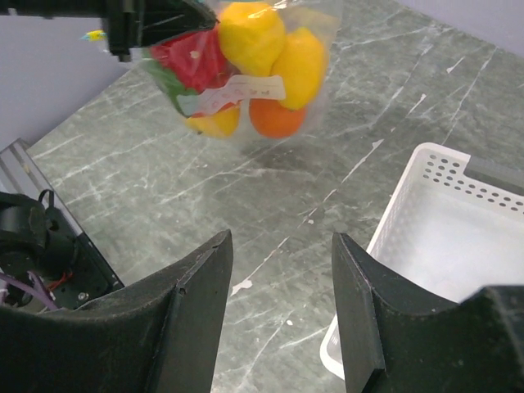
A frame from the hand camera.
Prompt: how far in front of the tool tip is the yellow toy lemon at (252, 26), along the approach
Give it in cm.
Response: 25.2 cm

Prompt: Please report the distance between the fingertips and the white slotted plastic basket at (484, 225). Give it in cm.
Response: 41.9 cm

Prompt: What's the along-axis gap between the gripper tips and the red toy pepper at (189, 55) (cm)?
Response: 23.6 cm

